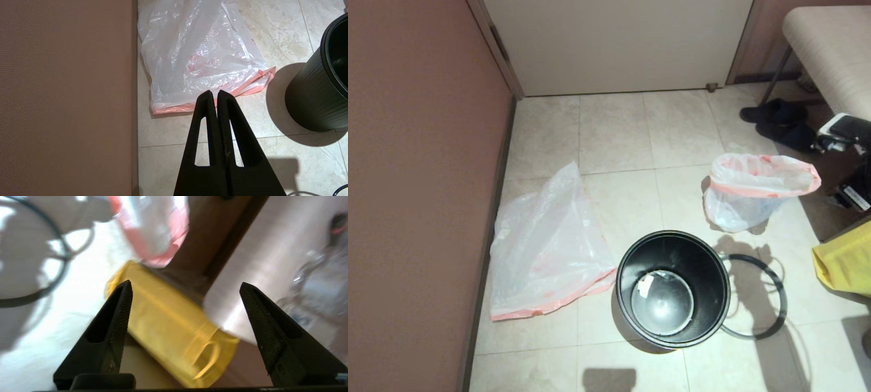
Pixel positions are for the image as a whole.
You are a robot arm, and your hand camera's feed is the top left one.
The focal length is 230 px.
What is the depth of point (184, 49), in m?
0.70
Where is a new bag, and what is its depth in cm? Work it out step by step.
Pixel: (197, 49)
Opposite edges: (143, 62), (248, 29)
Apparent size = √((248 - 143)² + (62 - 29)²) = 110 px
Actual size ≈ 37.9 cm
Distance = focal length × actual size / apparent size = 230 × 37.9 / 110 = 79.2 cm
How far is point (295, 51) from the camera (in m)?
0.79
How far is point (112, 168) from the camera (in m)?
0.48
